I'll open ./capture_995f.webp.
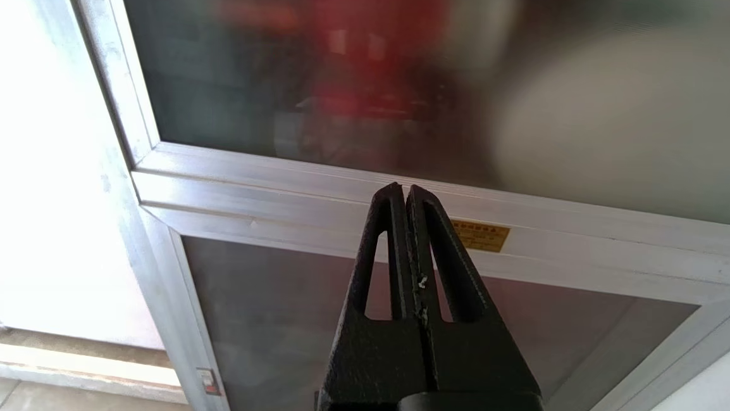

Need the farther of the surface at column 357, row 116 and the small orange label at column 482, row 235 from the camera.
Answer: the small orange label at column 482, row 235
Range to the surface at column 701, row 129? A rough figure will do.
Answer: 12 inches
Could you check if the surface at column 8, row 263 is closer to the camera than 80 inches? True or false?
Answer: true
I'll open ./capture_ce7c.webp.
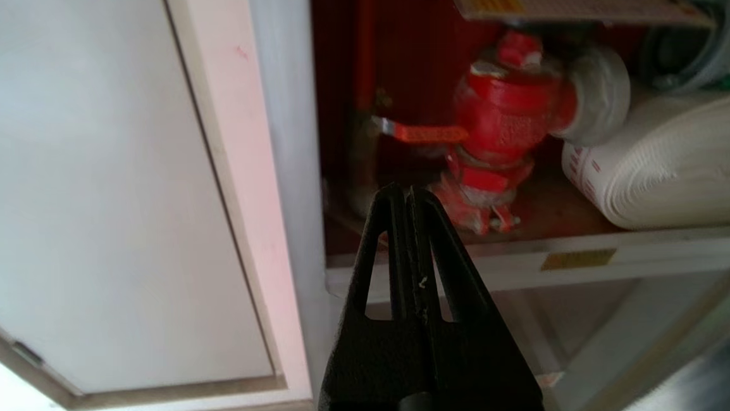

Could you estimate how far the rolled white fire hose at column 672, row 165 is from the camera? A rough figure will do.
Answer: 18 inches
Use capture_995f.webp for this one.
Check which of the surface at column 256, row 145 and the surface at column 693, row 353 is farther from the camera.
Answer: the surface at column 693, row 353
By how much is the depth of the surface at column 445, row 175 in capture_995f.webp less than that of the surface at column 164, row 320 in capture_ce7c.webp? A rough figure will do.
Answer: 21 inches
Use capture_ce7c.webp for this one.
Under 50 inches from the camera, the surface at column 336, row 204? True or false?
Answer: true
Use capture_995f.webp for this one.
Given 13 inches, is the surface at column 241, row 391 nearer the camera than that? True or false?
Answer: false
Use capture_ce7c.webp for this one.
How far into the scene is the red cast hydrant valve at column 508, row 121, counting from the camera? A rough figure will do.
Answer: 16 inches
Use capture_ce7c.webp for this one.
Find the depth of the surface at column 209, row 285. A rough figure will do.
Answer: 33 inches
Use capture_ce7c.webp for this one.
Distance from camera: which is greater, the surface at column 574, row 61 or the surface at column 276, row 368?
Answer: the surface at column 276, row 368
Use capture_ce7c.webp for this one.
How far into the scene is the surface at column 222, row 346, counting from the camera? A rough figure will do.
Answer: 39 inches
